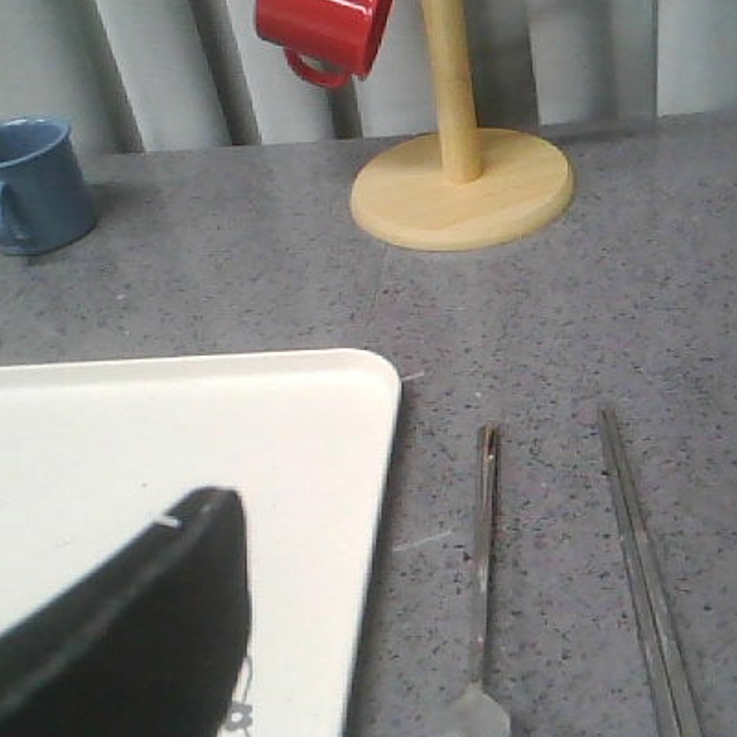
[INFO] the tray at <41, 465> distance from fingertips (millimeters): 376
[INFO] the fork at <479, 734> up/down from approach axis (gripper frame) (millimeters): 172 down
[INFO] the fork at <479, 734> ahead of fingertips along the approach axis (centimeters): 14
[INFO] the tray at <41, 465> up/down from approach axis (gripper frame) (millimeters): 151 down
